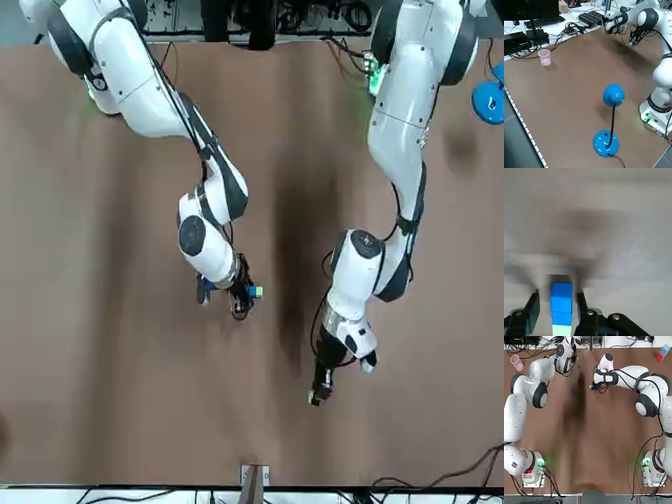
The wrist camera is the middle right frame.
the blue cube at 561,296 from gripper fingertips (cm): 3.1
